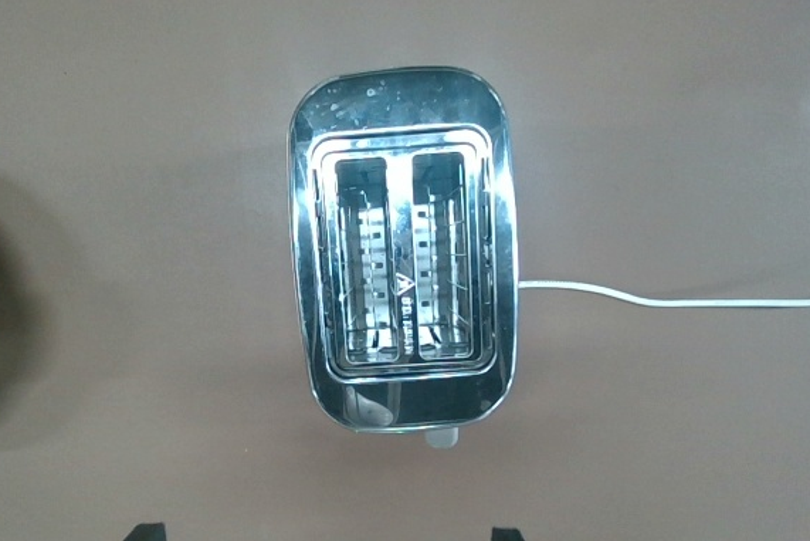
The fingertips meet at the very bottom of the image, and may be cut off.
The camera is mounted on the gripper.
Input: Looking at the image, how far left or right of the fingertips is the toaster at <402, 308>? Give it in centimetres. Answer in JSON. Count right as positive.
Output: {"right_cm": 3.6}
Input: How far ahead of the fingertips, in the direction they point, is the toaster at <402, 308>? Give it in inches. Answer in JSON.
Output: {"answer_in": 9.7}
